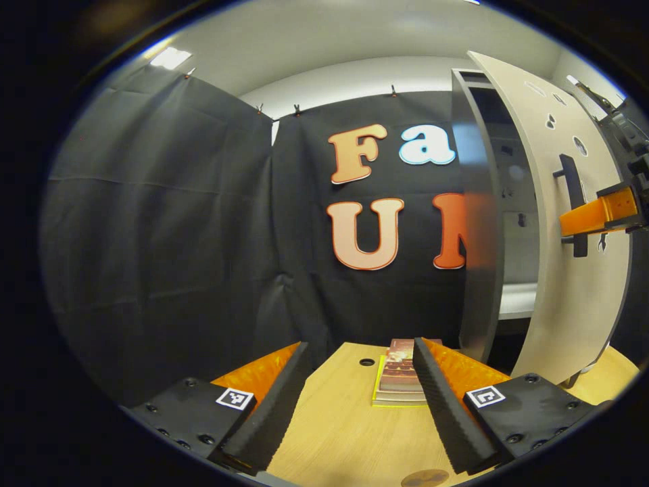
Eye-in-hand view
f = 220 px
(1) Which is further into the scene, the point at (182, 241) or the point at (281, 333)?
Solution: Farther: the point at (281, 333)
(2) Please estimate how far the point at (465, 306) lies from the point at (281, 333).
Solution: roughly 776 millimetres
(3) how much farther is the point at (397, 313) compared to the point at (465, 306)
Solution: About 274 millimetres.
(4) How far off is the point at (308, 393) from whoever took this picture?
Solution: I'd say 491 millimetres.
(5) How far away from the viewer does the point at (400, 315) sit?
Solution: I'd estimate 795 millimetres.
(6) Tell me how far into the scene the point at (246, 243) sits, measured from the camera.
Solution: Estimated at 879 millimetres.
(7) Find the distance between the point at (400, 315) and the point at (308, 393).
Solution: ~506 millimetres
